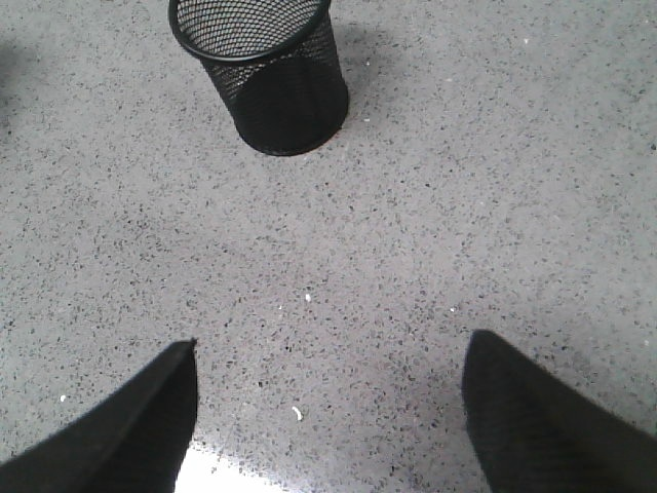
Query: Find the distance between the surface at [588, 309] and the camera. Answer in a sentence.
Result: Looking through the camera, the surface at [588, 309] is about 27.2 cm away.
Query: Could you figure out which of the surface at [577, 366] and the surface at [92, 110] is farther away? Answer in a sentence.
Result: Between the surface at [577, 366] and the surface at [92, 110], the one lying at greater depth is the surface at [92, 110].
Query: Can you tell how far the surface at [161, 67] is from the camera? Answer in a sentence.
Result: The surface at [161, 67] sits 39.0 cm from the camera.
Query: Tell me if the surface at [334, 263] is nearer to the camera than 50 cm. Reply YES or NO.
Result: YES
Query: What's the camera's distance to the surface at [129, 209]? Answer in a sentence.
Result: The camera's distance to the surface at [129, 209] comes out to 34.2 cm.
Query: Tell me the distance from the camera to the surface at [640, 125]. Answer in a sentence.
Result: Measured from the camera, the surface at [640, 125] is 30.9 cm away.
